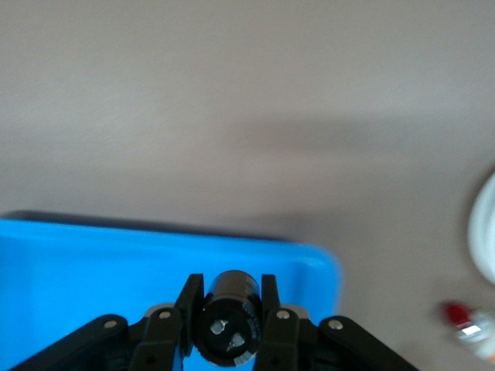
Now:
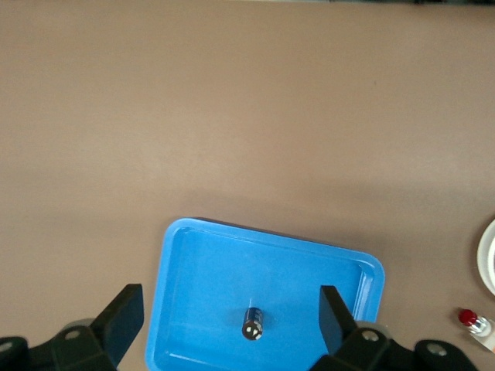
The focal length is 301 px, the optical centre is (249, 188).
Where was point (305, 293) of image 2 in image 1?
hidden
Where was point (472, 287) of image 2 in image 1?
[461, 271]
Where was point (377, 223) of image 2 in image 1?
[322, 191]
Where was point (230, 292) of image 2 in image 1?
hidden
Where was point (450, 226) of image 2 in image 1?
[434, 184]
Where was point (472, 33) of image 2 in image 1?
out of view
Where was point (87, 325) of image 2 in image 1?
on the gripper
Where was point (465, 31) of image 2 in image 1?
out of view
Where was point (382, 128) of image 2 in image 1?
[324, 24]
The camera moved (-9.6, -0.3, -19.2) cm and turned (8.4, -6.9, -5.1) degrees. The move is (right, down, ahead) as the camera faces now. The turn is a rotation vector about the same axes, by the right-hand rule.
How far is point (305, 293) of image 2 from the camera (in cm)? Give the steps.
Match in image 1: hidden, so can't triangulate
Depth ≈ 47.3 cm
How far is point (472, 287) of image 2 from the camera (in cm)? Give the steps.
Match in image 1: (461, 271)
Lens distortion: small
With the camera's turn undone = (461, 271) rotated by (-8.4, 6.9, 5.1) degrees = (525, 357)
Shift in y = 357 - 287 = 70 px
Pixels from centre = 357 - 188 = 169 px
Depth = (focal length × move down - pixels from centre × move ahead) / shift = (301 × (-0.3) - 169 × (-19.2)) / 70 = (-90.3 - (-3244.8)) / 70 = 3154.5 / 70 = 45.1 cm
